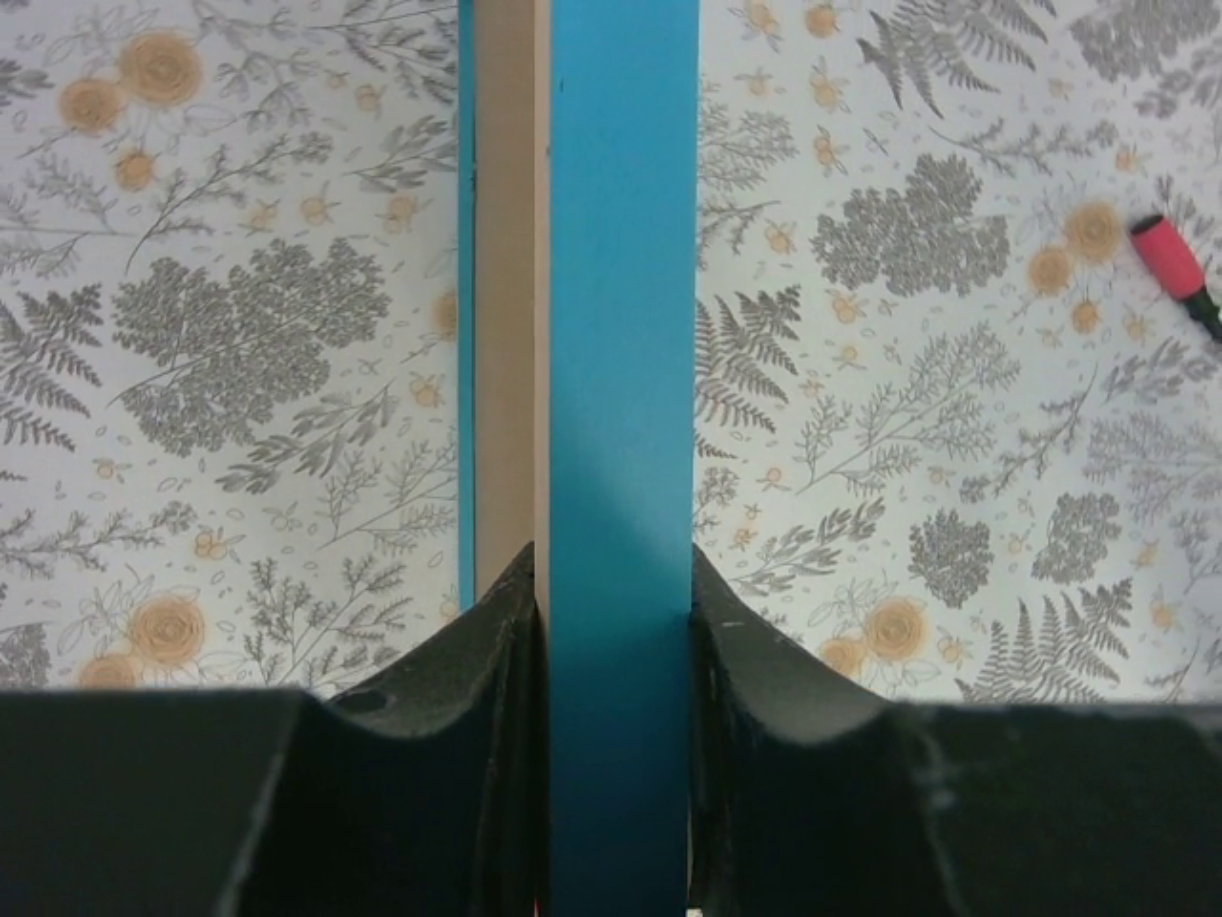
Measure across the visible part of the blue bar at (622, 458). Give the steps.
Real size ≈ 1.7 cm
Opposite edges: (551, 457), (692, 459)
Apparent size = √((692 - 551)² + (459 - 457)²) = 141 px
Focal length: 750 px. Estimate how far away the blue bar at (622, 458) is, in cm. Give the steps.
Distance from the camera = focal length × real size / apparent size = 750 × 1.7 / 141 = 9.0 cm
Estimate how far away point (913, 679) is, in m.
0.474
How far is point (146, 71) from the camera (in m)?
0.395
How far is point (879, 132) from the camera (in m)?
0.456
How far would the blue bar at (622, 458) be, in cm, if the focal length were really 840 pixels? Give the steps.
Distance from the camera = focal length × real size / apparent size = 840 × 1.7 / 141 = 10.1 cm
